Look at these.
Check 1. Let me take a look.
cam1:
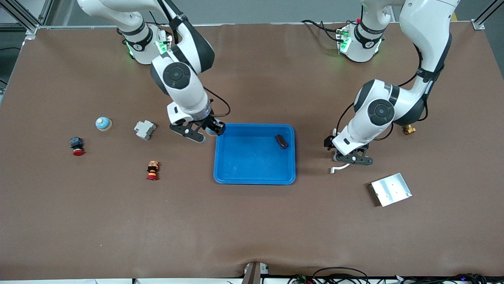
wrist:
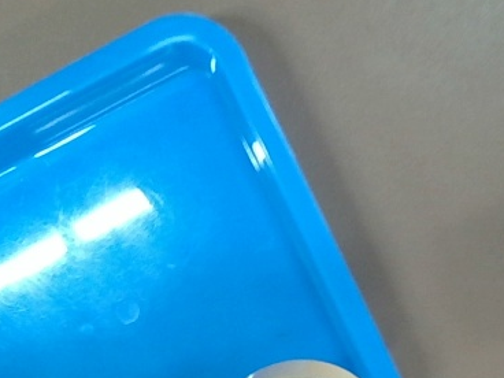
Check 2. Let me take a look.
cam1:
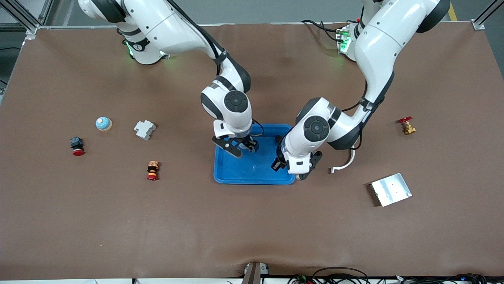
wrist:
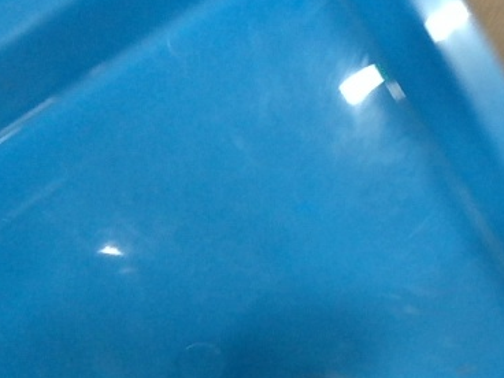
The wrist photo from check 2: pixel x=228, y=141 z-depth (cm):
19.8
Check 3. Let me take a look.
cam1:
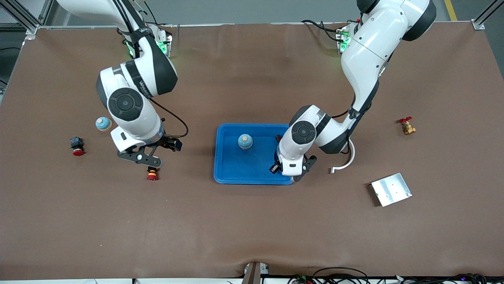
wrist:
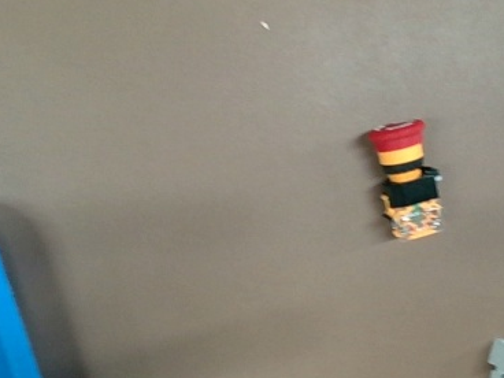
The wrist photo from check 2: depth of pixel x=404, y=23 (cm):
16.7
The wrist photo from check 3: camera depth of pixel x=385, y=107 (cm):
36.6
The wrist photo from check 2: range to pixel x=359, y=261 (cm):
19.2
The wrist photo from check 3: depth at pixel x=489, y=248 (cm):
37.6
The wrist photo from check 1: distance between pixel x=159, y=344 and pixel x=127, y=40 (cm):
17.7
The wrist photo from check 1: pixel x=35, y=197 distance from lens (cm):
33.9
